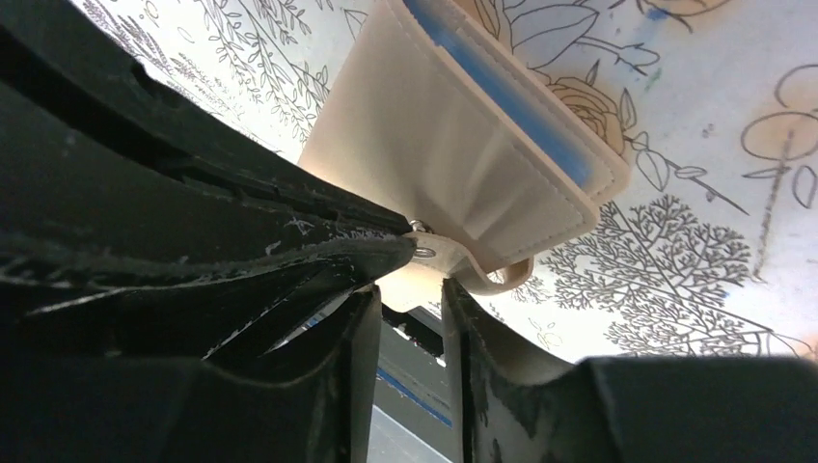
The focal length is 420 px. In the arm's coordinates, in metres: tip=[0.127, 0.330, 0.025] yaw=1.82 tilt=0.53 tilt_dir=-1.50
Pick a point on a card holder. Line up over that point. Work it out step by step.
Card holder: pixel (447, 139)
Where the gripper would land: (439, 249)
Offset right in the image ≈ 0.008 m
Offset up in the image ≈ 0.060 m
Image right, in the arm's axes = (cos(yaw), sin(yaw)) = (cos(1.82), sin(1.82)) = (-0.247, 0.969)
Image up, in the arm's axes = (-sin(yaw), cos(yaw)) = (-0.969, -0.247)
Move = offset right × image right + offset up × image up = 0.008 × (-0.247, 0.969) + 0.060 × (-0.969, -0.247) = (-0.060, -0.007) m
Target = tip + move = (0.127, 0.330) + (-0.060, -0.007) = (0.067, 0.323) m
Length of the move = √((-0.060)² + (-0.007)²) = 0.060 m
Already lined up (within 0.02 m)? 0.060 ≥ 0.02, so no
